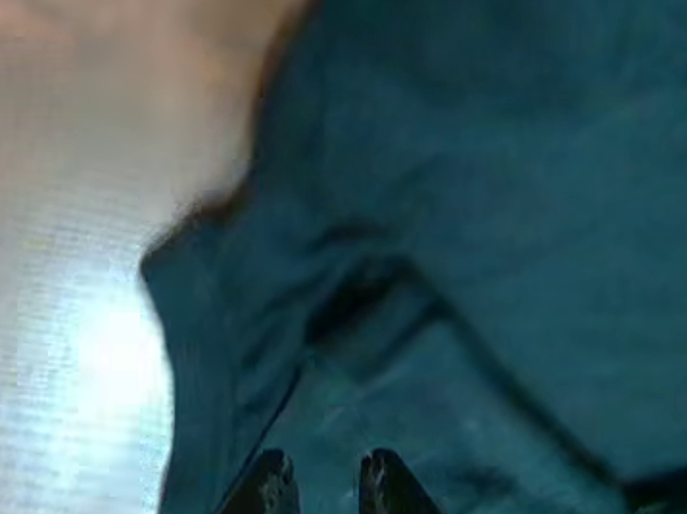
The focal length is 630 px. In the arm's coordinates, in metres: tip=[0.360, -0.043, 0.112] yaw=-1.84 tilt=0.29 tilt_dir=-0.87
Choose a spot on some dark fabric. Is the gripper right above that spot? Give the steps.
Dark fabric: pixel (561, 277)
Spot straight below the gripper: (265, 280)
Gap right in the picture ≈ 0.109 m
Gap up in the picture ≈ -0.002 m
Picture right, in the arm's axes = (cos(yaw), sin(yaw)) = (cos(-1.84), sin(-1.84)) = (-0.266, -0.964)
Picture up, in the arm's axes = (-sin(yaw), cos(yaw)) = (0.964, -0.266)
Move = gap right × picture right + gap up × picture up = 0.109 × (-0.266, -0.964) + (-0.002) × (0.964, -0.266) = (-0.031, -0.105) m
Target = tip + move = (0.360, -0.043) + (-0.031, -0.105) = (0.329, -0.148) m
Length of the move = √((-0.031)² + (-0.105)²) = 0.109 m
Lined up (within 0.02 m)? 0.109 ≥ 0.02, so no
